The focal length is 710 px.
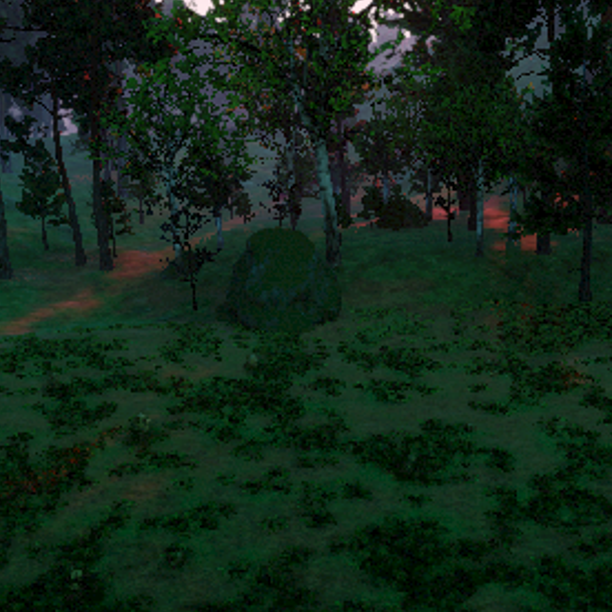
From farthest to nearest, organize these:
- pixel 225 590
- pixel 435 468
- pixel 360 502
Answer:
pixel 435 468
pixel 360 502
pixel 225 590

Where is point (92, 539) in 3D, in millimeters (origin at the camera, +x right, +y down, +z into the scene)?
(-5251, 5709, 17206)

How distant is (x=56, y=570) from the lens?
16.1 meters

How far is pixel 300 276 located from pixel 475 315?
31.8 feet

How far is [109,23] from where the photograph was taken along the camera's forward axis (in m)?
48.3

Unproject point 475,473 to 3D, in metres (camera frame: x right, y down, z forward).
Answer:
(4.99, 4.96, 21.29)

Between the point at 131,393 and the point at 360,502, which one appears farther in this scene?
the point at 131,393

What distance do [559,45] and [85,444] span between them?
93.6 feet

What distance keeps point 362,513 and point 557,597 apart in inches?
220

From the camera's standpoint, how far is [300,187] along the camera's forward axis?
72159 millimetres

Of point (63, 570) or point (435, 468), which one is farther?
point (435, 468)

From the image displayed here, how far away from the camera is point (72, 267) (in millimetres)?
55465

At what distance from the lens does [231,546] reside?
1713cm

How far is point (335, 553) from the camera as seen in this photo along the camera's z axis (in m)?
16.9

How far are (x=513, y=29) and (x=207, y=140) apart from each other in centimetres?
2144

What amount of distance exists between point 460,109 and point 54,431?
2787 cm

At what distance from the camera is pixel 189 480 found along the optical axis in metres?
20.6

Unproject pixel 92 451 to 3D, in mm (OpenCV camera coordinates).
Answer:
(-6818, 4600, 22315)

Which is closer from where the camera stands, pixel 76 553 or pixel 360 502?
pixel 76 553

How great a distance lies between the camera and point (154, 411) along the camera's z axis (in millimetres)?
25822

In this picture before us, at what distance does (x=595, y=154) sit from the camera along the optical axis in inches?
1495

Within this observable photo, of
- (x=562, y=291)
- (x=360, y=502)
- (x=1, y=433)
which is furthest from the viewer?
(x=562, y=291)

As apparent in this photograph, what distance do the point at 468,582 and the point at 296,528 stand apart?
14.9ft
